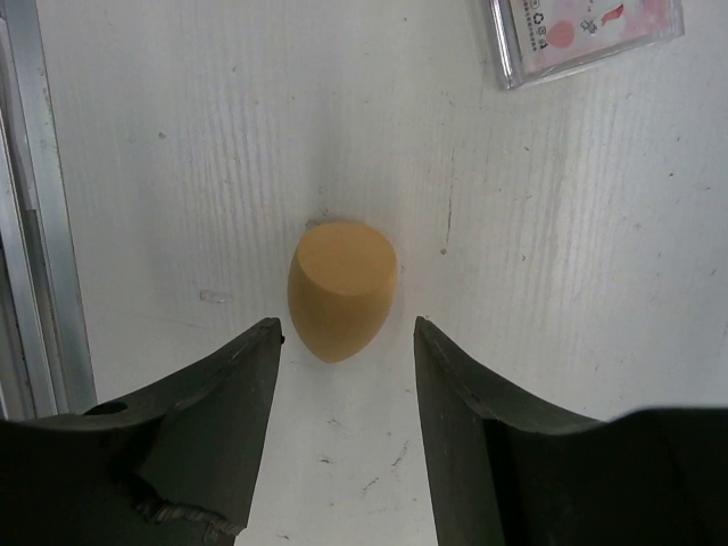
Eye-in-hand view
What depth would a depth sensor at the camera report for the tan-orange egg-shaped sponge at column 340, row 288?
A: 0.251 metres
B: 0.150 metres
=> B
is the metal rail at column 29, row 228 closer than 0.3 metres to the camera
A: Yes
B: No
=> A
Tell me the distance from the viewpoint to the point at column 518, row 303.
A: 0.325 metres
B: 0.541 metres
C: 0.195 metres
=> C
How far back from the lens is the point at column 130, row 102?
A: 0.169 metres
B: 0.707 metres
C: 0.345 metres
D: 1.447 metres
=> A
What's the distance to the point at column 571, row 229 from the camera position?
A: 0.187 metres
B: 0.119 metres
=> A
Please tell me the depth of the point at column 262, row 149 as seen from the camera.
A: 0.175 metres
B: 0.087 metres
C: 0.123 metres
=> A
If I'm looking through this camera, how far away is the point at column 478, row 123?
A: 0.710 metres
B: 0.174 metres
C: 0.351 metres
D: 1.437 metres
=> B
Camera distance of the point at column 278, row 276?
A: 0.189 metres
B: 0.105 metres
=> A
